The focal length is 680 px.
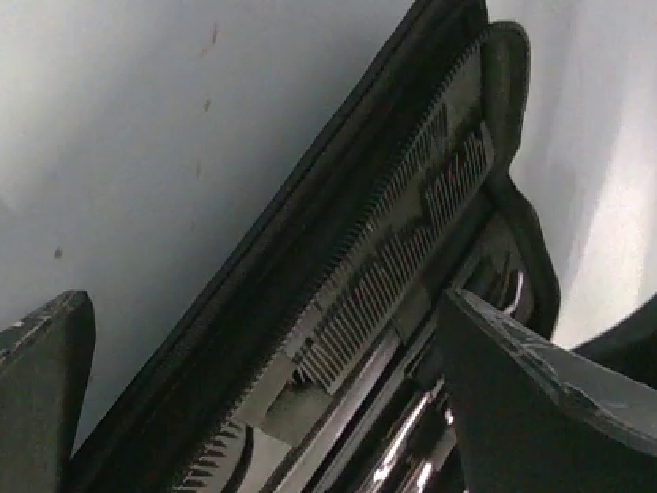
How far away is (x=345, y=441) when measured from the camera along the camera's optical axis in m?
0.226

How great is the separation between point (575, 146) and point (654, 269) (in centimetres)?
19.1

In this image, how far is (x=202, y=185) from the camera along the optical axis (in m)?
0.162

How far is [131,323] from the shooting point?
16.1 centimetres

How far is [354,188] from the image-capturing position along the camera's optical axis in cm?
16.5

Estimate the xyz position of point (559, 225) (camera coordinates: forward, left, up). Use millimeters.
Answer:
(320, -105, 10)

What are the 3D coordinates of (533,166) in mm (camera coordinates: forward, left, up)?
(281, -82, 33)

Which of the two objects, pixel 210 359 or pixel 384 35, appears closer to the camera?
pixel 210 359

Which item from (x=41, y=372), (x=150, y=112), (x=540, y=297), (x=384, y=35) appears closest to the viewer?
(x=41, y=372)

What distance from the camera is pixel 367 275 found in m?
0.181

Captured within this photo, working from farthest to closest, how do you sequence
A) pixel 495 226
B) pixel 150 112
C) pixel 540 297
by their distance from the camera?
1. pixel 540 297
2. pixel 495 226
3. pixel 150 112

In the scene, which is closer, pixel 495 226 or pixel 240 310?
pixel 240 310

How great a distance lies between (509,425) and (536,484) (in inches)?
0.45

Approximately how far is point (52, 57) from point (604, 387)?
0.109 m

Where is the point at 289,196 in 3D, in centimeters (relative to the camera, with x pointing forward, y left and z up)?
(16.7, 1.0, 1.2)

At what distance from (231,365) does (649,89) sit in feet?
0.905

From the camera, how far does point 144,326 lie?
0.541 feet

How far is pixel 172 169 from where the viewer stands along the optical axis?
154mm

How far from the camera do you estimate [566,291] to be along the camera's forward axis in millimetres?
356

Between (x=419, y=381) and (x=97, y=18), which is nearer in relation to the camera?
(x=97, y=18)

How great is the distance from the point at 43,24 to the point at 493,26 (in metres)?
0.111

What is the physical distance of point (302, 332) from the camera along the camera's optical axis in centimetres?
16.8

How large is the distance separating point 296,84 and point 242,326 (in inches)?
2.46
